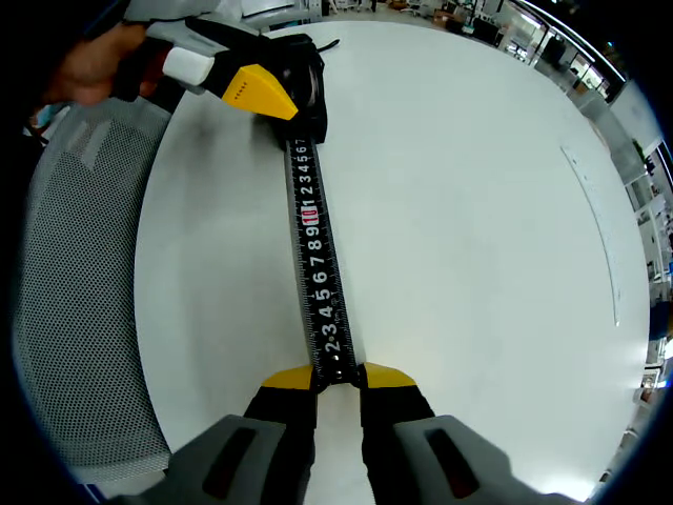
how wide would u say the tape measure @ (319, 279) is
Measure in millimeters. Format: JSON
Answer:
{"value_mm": 23}
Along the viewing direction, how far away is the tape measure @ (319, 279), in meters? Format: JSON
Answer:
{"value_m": 0.123}
